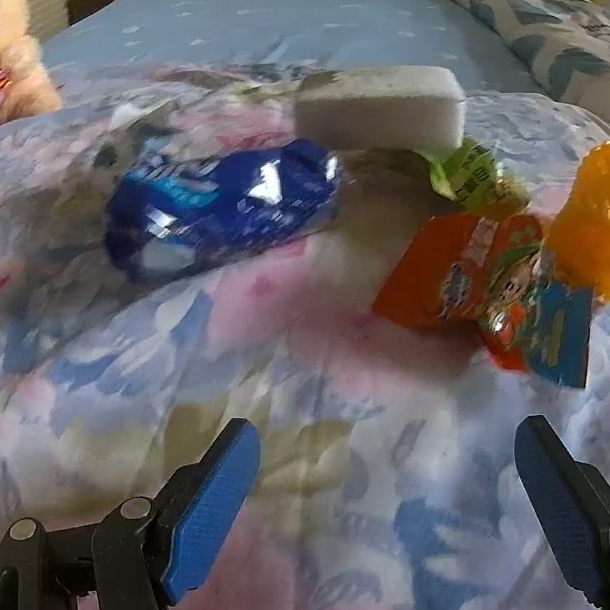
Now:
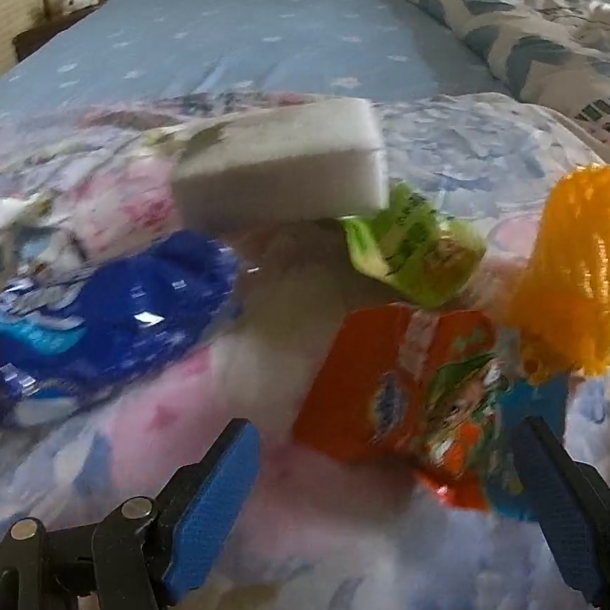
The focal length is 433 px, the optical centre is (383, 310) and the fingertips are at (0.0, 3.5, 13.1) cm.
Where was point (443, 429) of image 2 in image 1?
[500, 301]
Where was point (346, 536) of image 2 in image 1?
[413, 387]
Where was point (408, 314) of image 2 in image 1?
[475, 220]
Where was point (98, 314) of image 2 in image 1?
[229, 186]
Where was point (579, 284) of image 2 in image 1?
[604, 213]
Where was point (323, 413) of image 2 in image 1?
[400, 293]
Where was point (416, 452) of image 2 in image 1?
[479, 317]
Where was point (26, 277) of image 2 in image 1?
[157, 158]
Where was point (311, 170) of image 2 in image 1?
[412, 107]
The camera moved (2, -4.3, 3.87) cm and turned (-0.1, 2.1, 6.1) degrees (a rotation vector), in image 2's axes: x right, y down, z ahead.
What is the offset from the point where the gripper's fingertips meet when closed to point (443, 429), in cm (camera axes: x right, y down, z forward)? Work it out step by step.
Match in image 1: (500, 301)
Lens distortion: small
Corrected for the turn = (500, 301) rotated by (0.1, -2.1, -6.1) degrees = (482, 289)
Disparity in y = 289 - 429 = -140 px
Pixels from centre = 289 - 310 = -21 px
Depth = (focal length · move down - pixels from centre · move ahead) / disparity = (433 · (-4.3) - (-21) · 3.87) / (-140) = (-1861.9 - (-81.27)) / (-140) = -1780.63 / (-140) = 12.7 cm
Right of the camera = (x - centre x) · depth / focal length = (443 - 383) · 12.7 / 433 = 1.8 cm
Down from the camera = (y - centre y) · depth / focal length = (429 - 310) · 12.7 / 433 = 3.5 cm
From the fingertips = (right, down, depth) - fingertips = (1.8, 3.5, 12.7) - (0.0, 3.5, 13.1) = (1.8, 0.0, -0.4) cm
Would the fingertips close on that exact spot? yes
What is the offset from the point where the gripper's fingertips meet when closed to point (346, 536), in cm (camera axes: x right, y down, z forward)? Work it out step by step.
Match in image 1: (413, 387)
Lens distortion: too large to triangulate
Depth ≈ 12.1 cm
Right of the camera ≈ -1.1 cm
Down from the camera ≈ 7.0 cm
From the fingertips = (right, down, depth) - fingertips = (-1.1, 7.0, 12.1) - (0.0, 3.5, 13.1) = (-1.1, 3.5, -1.0) cm
Would the fingertips close on that exact spot? no
